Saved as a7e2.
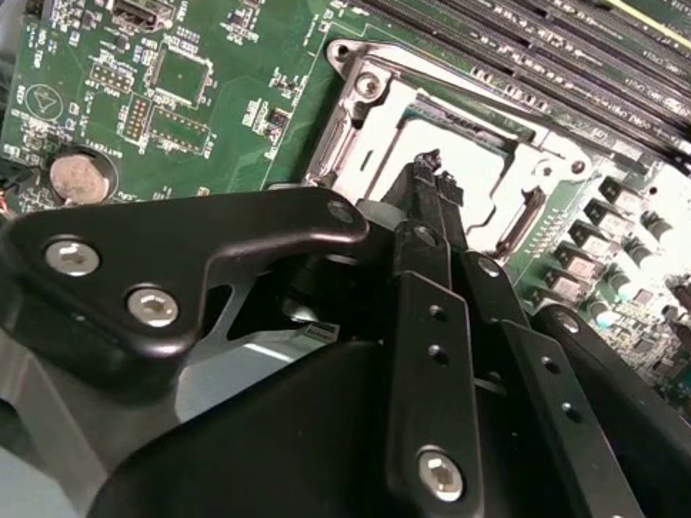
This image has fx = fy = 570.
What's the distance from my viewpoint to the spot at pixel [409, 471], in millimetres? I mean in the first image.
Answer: Roughly 64 millimetres.
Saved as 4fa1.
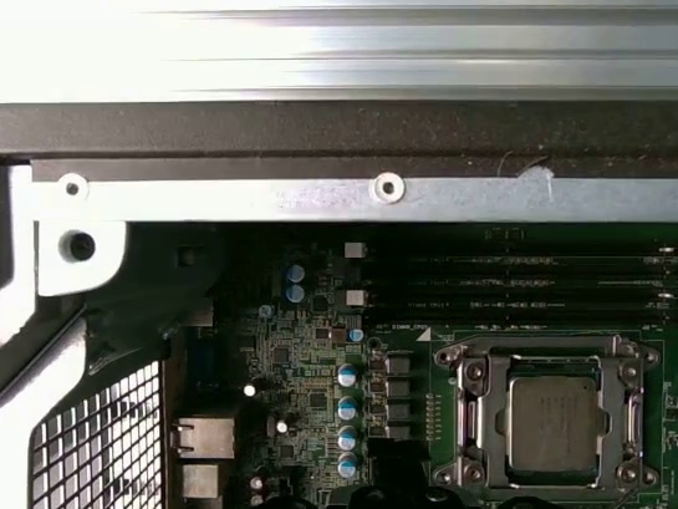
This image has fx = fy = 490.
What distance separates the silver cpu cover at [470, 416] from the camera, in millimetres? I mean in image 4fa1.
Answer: Roughly 220 millimetres.
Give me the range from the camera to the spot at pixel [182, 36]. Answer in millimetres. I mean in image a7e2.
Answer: Roughly 182 millimetres.
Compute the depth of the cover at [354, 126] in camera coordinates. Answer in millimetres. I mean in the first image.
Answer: Roughly 190 millimetres.
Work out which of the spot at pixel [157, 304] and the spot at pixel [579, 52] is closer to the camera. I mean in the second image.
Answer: The spot at pixel [157, 304].
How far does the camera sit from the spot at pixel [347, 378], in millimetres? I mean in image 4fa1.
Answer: Roughly 218 millimetres.
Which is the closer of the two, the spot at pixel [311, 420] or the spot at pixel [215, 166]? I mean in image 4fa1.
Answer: The spot at pixel [215, 166].
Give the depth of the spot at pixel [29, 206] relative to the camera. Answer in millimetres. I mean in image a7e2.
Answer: Roughly 210 millimetres.
